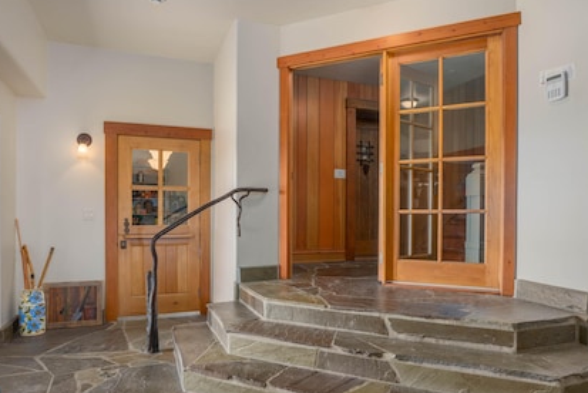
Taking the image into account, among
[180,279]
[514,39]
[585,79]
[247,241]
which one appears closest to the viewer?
[585,79]

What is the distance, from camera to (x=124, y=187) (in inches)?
176

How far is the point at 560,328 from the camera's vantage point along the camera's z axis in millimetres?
2480

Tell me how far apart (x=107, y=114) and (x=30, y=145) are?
0.81 m

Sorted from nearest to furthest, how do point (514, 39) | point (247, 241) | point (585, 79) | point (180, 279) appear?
point (585, 79), point (514, 39), point (247, 241), point (180, 279)

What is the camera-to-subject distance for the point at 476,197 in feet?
11.0

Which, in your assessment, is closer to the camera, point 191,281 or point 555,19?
point 555,19

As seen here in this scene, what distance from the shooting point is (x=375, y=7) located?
3.67 m

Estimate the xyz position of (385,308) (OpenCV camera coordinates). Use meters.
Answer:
(0.61, 0.75, 2.71)

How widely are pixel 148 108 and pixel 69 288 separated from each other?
2099mm

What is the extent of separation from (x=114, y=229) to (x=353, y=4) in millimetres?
3231

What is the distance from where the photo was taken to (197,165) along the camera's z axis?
4.73 meters

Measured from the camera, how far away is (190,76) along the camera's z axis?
4.79 m

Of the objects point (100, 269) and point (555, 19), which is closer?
point (555, 19)

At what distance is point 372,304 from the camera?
2.84 meters

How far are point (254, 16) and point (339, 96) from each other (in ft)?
6.16

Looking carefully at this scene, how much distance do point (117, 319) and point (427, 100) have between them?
12.5 ft

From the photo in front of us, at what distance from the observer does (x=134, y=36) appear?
419cm

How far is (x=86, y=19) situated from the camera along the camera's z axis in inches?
151

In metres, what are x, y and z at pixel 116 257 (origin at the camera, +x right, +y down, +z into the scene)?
(-1.93, 0.66, 4.37)

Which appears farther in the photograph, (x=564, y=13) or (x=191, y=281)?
(x=191, y=281)

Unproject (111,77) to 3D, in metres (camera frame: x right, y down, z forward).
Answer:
(-1.98, -1.27, 4.52)

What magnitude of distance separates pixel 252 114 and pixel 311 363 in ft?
7.59
